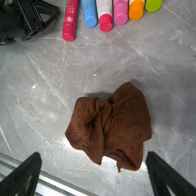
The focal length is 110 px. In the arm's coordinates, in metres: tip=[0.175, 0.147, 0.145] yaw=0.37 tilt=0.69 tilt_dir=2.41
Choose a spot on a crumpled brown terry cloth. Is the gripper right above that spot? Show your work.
Crumpled brown terry cloth: at (112, 125)
Spot straight below the gripper: (112, 133)
Gap right in the image ≈ 0.000 m
Gap up in the image ≈ 0.015 m
Image right, in the arm's axes = (cos(yaw), sin(yaw)) = (cos(0.37), sin(0.37)) = (0.932, 0.362)
Image up, in the arm's axes = (-sin(yaw), cos(yaw)) = (-0.362, 0.932)
Move = gap right × image right + gap up × image up = 0.000 × (0.932, 0.362) + 0.015 × (-0.362, 0.932) = (-0.005, 0.014) m
New position = tip + move = (0.175, 0.147) + (-0.005, 0.014) = (0.170, 0.161) m
Distance to move = √((-0.005)² + 0.014²) = 0.015 m
Lined up (within 0.02 m)? 0.015 < 0.02, so yes
